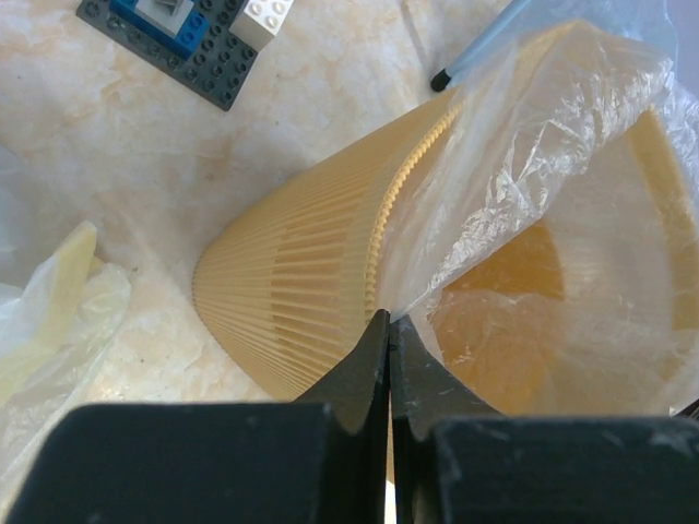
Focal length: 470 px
How far from the camera would you say the spot at pixel [379, 163] is?
[A] 9 cm
[B] 19 cm
[C] 42 cm
B
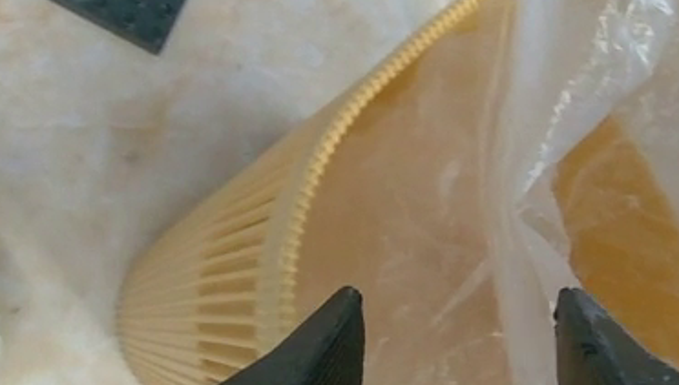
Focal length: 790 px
How far from the camera would you say the spot at pixel [145, 93] is?
[A] 48 cm
[B] 26 cm
A
